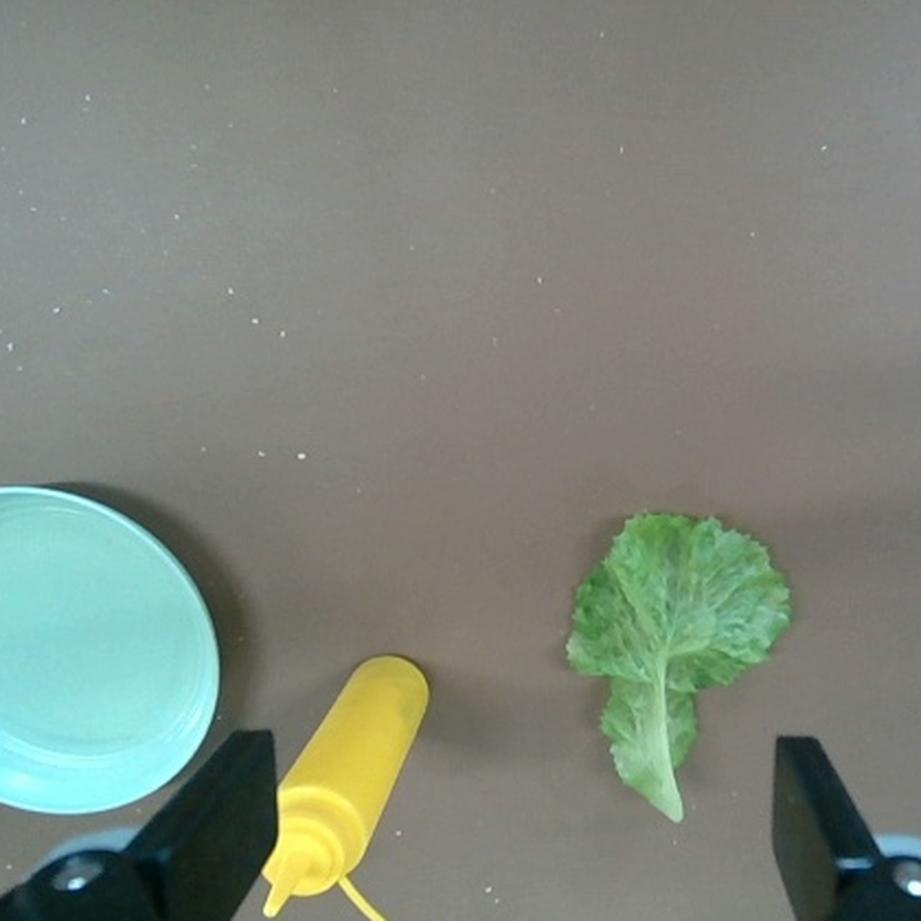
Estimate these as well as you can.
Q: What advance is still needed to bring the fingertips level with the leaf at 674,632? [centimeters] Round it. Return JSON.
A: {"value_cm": 29}
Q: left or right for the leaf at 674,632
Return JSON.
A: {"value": "right"}
